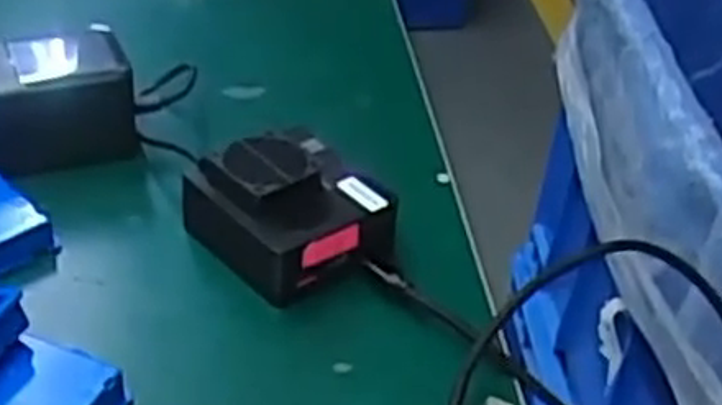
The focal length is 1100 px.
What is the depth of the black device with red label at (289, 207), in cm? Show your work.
Edge pixels: (182, 217), (397, 217)
Actual size: about 10.0 cm
Size in the image = 397 - 182 = 215 px
Distance = focal length * actual size / size in the image = 1100 * 10.0 / 215 = 51.2 cm
